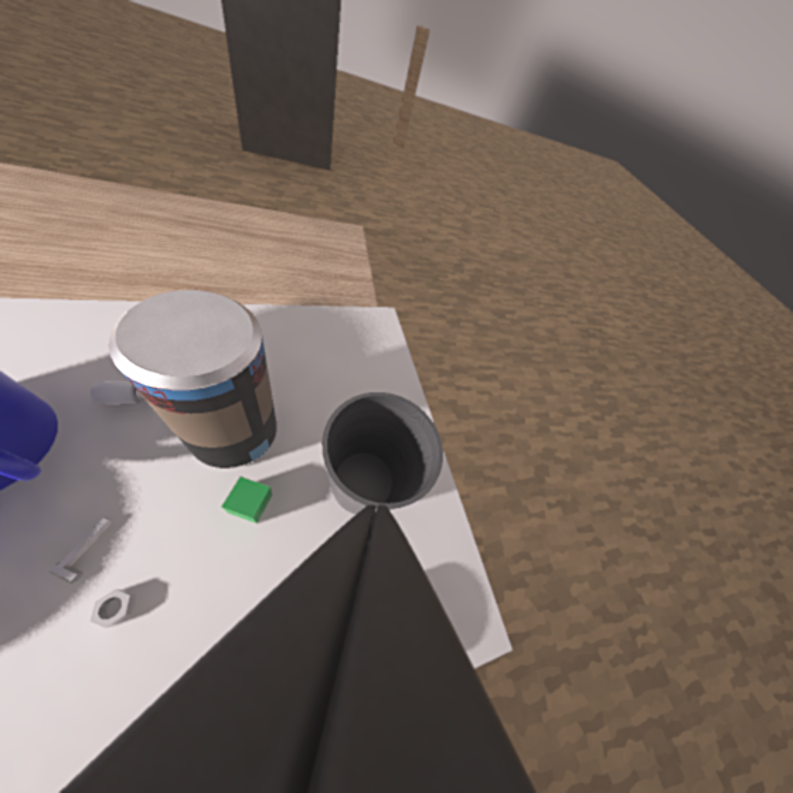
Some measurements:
Q1. Tell me the along-axis distance from the gripper's tips to the plug at column 115, row 392. I need it in millimeters.
A1. 112

Q2. From the camera, how far is the nut at column 102, row 606, in millimeters?
A2. 170

Q3. How far vertically does the plug at column 115, row 392 sit from the gripper's forward line, in the gripper's own frame, in millimeters?
A3. up by 32

